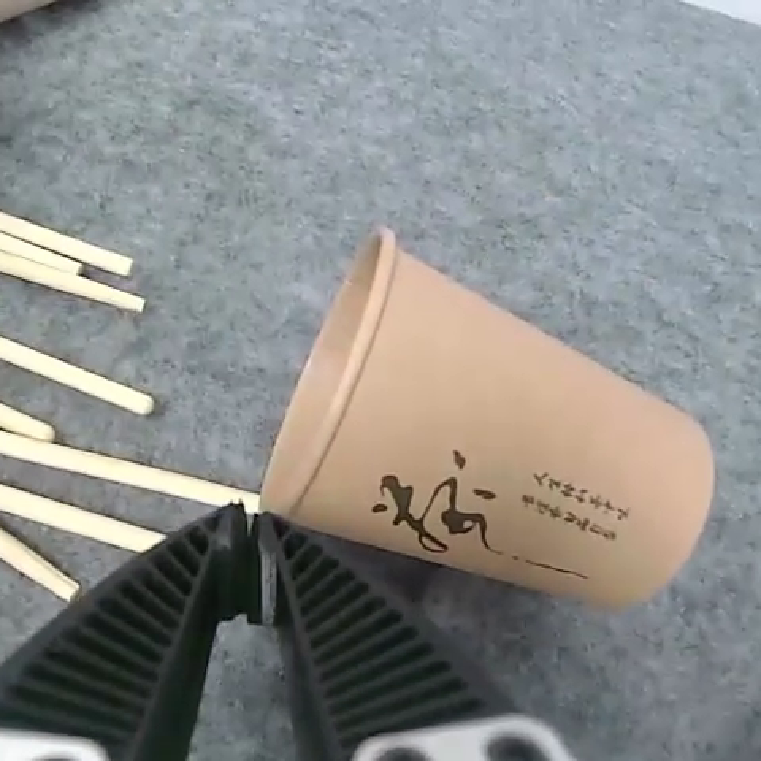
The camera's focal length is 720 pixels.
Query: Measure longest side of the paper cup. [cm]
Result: 8.7
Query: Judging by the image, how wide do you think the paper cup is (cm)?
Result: 4.8
